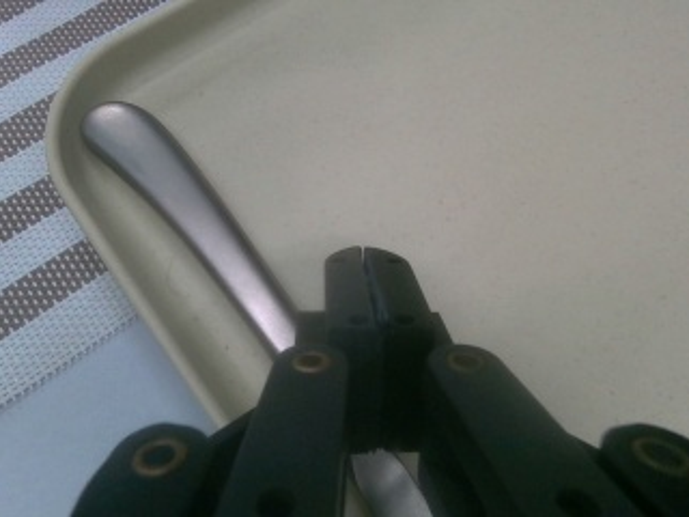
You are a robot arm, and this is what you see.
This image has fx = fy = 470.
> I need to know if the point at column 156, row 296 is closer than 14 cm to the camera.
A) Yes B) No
A)
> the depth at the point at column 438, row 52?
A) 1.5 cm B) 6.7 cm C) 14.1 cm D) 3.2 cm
C)
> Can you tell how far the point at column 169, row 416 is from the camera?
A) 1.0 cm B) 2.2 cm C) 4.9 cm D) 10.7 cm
D)
